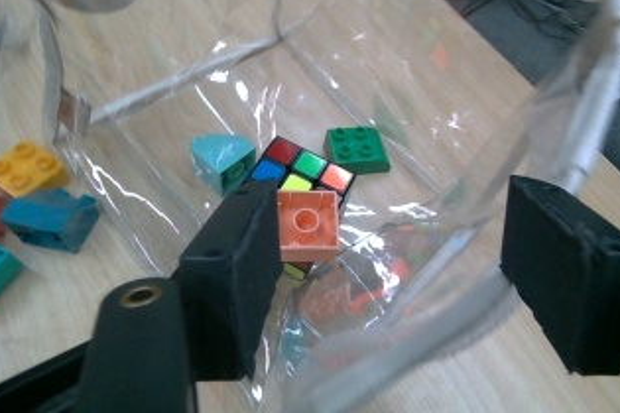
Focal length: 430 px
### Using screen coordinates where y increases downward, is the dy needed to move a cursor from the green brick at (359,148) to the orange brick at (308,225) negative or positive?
positive

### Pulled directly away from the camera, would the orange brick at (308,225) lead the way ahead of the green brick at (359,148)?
no

